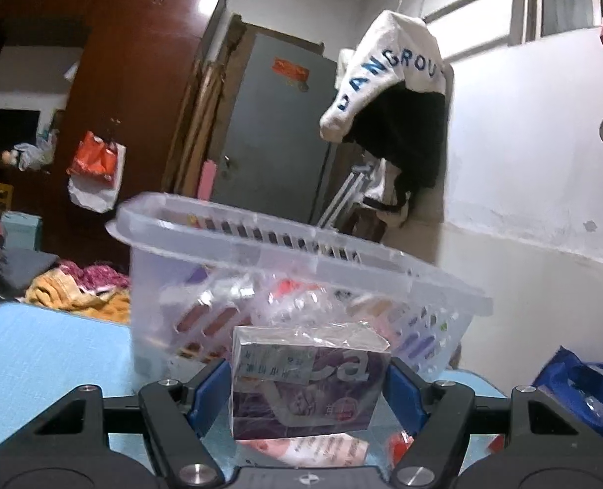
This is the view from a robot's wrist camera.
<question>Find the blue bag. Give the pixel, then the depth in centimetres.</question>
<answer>(592, 395), 53 cm</answer>
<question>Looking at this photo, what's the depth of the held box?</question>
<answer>Looks like 13 cm.</answer>
